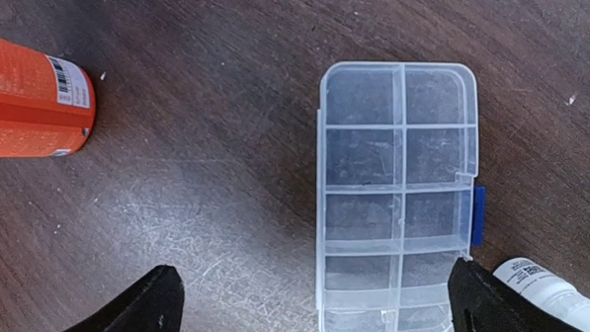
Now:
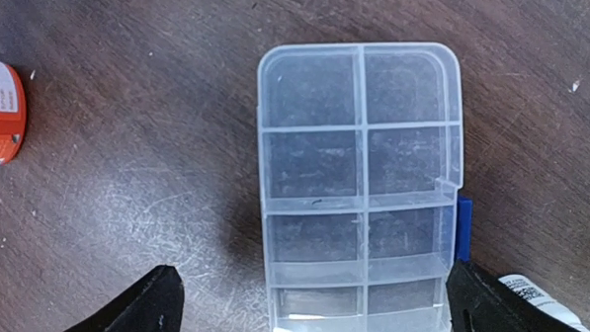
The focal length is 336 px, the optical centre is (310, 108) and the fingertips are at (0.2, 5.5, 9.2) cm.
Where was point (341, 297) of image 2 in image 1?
[381, 264]
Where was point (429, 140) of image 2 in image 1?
[452, 138]
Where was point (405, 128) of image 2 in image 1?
[434, 129]
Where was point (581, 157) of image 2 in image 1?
[577, 159]
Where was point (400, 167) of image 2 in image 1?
[430, 158]
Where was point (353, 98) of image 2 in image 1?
[396, 104]
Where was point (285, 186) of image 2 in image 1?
[341, 171]
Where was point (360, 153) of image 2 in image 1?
[400, 147]
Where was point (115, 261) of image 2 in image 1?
[176, 243]
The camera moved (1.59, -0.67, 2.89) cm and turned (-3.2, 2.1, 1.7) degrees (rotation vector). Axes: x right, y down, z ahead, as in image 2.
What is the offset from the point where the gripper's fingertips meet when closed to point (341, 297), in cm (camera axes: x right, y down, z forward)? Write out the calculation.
Same point in image 1: (381, 264)
Lens distortion: too large to triangulate
Depth ≈ 11.6 cm
Right of the camera ≈ 1.2 cm
Down from the camera ≈ 7.4 cm
From the fingertips = (right, down, depth) − fingertips = (1.2, 7.4, 11.6) − (0.2, 5.5, 9.2) = (1.0, 1.9, 2.4) cm
If I closed now, would that point be between the fingertips? no
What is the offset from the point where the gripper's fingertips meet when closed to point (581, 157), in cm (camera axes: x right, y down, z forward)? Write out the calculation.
Same point in image 1: (577, 159)
Lens distortion: large, but it has little effect on this depth
Without the rotation = (577, 159) rotated by (3.2, -2.1, -1.7) degrees = (557, 131)
Parallax in y = 131 − 157 = -26 px
Pixels from centre = 131 − 108 = 23 px
Depth = (focal length × move down − pixels from centre × move ahead) / parallax = (336 × (-0.67) − 23 × 2.89) / (-26) = (-225.12 − 66.47) / (-26) = -291.59 / (-26) = 11.2 cm
Right of the camera ≈ 11.8 cm
Down from the camera ≈ 2.2 cm
From the fingertips = (right, down, depth) − fingertips = (11.8, 2.2, 11.2) − (0.2, 5.5, 9.2) = (11.6, -3.3, 2.0) cm
If I closed now, would that point be between the fingertips? no
